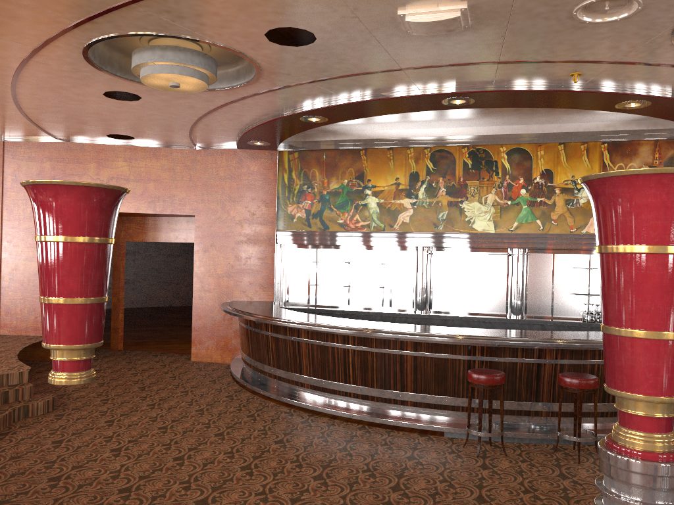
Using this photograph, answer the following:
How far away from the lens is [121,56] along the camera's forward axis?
19.7ft

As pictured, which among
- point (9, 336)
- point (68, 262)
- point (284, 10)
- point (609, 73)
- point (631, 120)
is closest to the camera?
point (68, 262)

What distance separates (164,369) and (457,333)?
5.04 meters

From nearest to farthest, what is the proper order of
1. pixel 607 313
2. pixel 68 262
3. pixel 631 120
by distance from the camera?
pixel 607 313 < pixel 68 262 < pixel 631 120

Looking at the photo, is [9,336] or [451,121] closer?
[451,121]

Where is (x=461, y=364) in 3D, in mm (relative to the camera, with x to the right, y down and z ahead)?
(1276, 1065, 5972)

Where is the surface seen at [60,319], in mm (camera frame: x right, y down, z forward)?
(-1019, 219, 2150)

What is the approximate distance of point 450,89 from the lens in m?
6.12

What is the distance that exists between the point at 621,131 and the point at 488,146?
181 centimetres

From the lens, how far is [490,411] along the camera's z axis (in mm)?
5595

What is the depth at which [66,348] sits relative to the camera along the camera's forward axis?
216 centimetres

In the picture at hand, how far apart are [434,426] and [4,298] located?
7425 millimetres

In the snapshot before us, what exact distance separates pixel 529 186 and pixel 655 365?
24.4 ft

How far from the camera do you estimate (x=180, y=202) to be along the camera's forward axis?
977 centimetres

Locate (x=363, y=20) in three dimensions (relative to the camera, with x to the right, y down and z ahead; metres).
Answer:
(0.20, -1.84, 4.46)

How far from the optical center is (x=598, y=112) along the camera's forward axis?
25.4ft

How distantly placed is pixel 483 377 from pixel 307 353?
228 centimetres

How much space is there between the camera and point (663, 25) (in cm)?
442

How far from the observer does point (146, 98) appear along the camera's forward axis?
6860mm

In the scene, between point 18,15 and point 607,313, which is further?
point 18,15

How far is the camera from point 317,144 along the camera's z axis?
9.44 m

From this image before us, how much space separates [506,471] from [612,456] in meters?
3.65

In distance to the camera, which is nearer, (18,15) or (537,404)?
(18,15)
